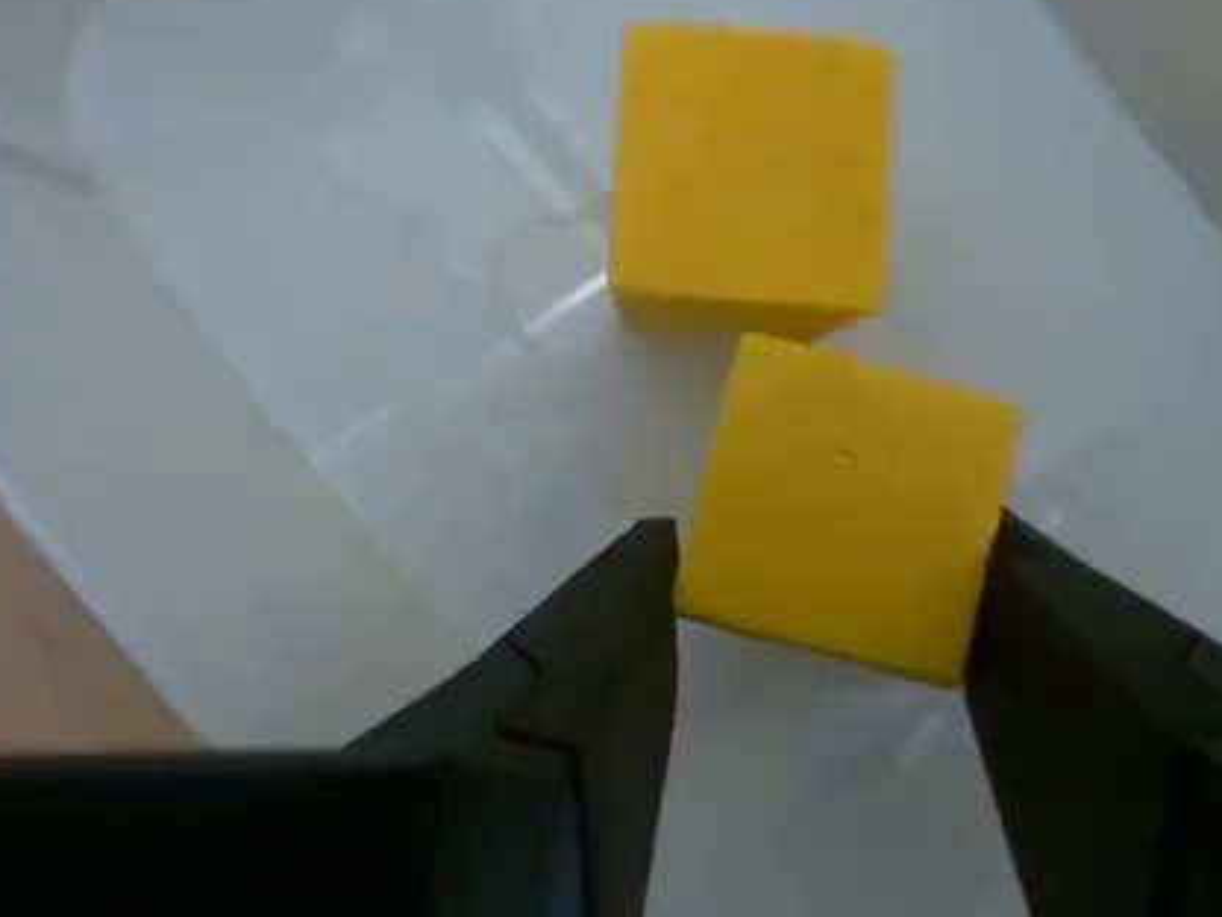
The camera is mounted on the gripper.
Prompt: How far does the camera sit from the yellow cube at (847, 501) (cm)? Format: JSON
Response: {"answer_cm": 9.4}

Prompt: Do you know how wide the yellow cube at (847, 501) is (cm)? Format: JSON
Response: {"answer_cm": 2.9}

